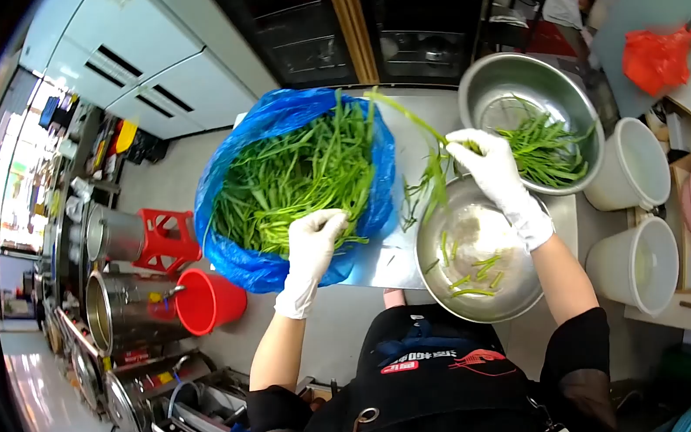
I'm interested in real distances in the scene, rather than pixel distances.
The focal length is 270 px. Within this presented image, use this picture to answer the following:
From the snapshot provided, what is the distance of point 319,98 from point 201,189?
0.30m

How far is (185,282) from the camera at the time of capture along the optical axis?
1235 millimetres

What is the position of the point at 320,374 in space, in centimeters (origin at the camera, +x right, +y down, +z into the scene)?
(-16.5, 89.0, 133.7)

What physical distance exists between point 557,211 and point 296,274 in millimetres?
622

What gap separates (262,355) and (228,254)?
22.6 centimetres

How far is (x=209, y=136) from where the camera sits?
1.89 meters

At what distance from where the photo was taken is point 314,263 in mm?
348

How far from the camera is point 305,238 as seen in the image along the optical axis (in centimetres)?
35.7

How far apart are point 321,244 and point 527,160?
49.0cm

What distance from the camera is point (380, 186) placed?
1.657ft

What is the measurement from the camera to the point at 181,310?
1.25m

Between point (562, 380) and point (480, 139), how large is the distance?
1.032 feet

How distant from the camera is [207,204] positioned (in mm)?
492

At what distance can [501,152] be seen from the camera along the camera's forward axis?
27.8 centimetres

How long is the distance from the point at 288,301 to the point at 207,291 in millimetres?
1099

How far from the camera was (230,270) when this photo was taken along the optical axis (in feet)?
1.57

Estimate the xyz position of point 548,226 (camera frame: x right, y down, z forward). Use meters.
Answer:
(0.252, 0.008, 0.266)

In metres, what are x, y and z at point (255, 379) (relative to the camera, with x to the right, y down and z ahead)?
(-0.142, 0.236, 0.328)
